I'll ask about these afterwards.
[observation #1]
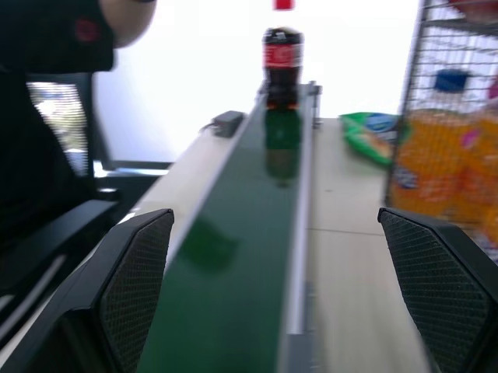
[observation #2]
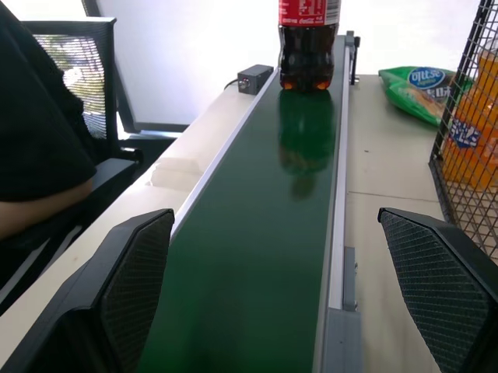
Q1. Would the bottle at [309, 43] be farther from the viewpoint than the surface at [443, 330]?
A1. Yes.

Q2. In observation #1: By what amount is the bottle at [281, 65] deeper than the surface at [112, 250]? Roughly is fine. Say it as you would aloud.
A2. Four hundred thirteen millimetres.

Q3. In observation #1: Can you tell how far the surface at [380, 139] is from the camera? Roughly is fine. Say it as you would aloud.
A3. Four hundred ninety-five millimetres.

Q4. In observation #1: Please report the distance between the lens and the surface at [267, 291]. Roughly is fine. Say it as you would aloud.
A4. One hundred seventy-eight millimetres.

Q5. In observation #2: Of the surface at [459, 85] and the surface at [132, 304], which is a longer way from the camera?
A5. The surface at [459, 85].

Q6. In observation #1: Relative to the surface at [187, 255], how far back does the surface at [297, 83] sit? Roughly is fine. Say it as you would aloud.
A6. Three hundred three millimetres.

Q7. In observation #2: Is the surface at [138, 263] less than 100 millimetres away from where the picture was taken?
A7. Yes.

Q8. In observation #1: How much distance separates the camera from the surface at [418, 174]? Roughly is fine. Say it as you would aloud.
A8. Three hundred two millimetres.

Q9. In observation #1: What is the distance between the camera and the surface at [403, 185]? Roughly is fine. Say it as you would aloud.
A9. Three hundred twenty millimetres.

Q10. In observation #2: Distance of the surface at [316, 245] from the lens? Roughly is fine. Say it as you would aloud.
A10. One hundred forty-nine millimetres.

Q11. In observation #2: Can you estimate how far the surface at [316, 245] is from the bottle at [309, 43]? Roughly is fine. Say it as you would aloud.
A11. Two hundred forty-one millimetres.

